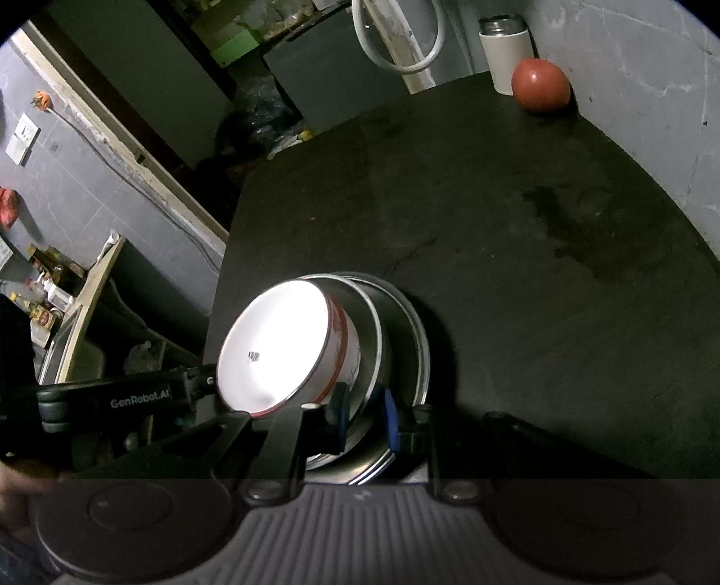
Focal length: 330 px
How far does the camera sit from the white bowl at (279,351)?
The range from the camera to the white bowl at (279,351) is 162mm.
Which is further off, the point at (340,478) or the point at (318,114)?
Of the point at (340,478) and the point at (318,114), the one with the larger depth is the point at (318,114).
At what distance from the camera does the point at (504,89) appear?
In this image, the depth of the point at (504,89) is roughly 350mm.
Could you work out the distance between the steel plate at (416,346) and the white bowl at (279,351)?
Taking depth into account, the steel plate at (416,346) and the white bowl at (279,351) are 73mm apart.
